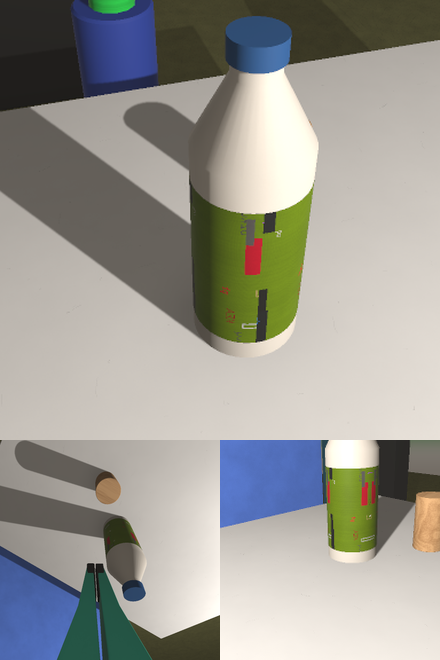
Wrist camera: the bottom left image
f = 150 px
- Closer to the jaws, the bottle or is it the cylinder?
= bottle
